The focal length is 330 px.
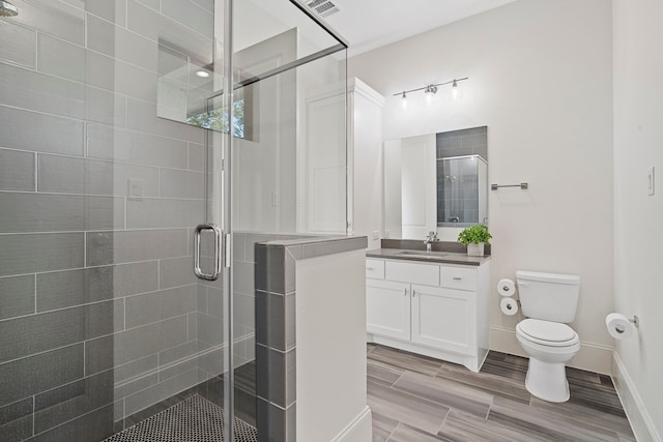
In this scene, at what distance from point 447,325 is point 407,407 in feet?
2.58

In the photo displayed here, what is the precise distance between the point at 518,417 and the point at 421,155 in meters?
2.25

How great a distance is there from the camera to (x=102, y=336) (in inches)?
47.9

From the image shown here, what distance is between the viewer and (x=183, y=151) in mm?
1278

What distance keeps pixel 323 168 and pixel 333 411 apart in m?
1.26

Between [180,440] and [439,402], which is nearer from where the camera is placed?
[180,440]

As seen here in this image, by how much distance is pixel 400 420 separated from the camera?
6.10 feet

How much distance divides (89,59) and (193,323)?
3.41 feet

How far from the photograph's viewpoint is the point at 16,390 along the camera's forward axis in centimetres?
108

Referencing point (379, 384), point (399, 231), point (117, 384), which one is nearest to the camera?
point (117, 384)

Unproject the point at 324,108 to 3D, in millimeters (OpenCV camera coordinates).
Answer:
(-39, -660, 1915)

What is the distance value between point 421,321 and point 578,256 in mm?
1293

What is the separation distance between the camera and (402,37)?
3330 millimetres

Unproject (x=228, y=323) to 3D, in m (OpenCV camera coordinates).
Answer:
(-0.40, 0.40, 1.29)

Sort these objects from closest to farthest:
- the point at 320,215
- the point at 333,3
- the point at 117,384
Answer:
the point at 117,384, the point at 320,215, the point at 333,3

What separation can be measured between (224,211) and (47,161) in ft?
1.95

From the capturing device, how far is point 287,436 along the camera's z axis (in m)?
1.22

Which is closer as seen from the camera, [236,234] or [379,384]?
[236,234]

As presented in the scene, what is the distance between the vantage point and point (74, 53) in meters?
1.14

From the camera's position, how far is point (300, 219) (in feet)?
5.78

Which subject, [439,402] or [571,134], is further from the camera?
[571,134]

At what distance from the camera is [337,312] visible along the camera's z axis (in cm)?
151

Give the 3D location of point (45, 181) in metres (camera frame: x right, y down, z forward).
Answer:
(-0.97, -0.13, 1.11)
